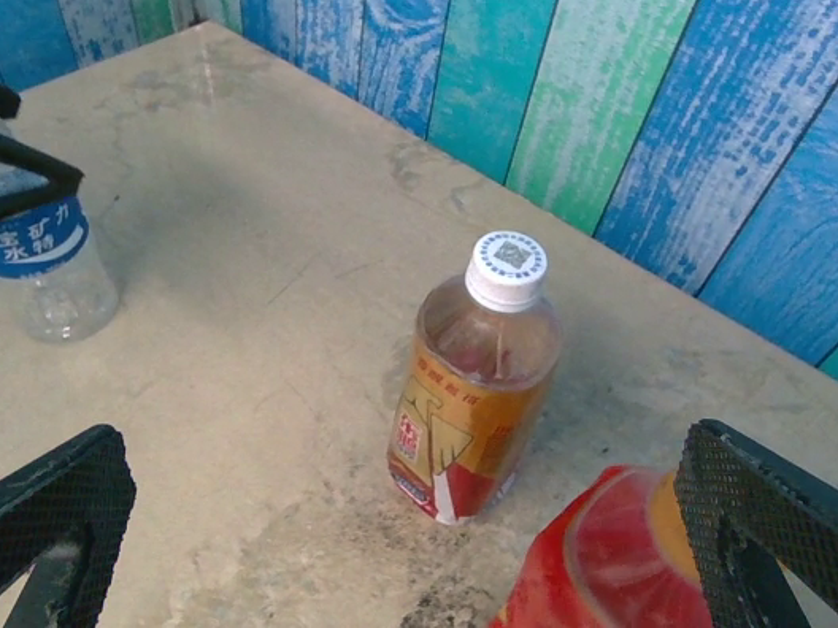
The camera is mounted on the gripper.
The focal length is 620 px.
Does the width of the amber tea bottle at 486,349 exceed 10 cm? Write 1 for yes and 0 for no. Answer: 0
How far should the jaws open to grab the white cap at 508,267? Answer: Around 2.9 cm across.
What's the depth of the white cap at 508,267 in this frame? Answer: It's 23.8 cm away.
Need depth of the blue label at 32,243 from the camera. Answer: Its depth is about 34.5 cm.
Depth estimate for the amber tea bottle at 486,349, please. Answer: The amber tea bottle at 486,349 sits about 25.4 cm away.
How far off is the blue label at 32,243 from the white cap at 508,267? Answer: ~26.8 cm
